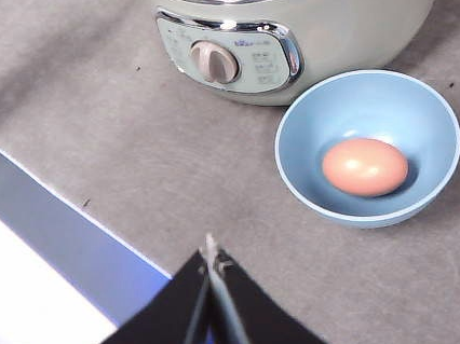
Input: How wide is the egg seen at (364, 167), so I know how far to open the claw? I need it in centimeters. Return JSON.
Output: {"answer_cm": 4.2}
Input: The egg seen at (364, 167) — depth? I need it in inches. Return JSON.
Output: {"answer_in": 13.6}
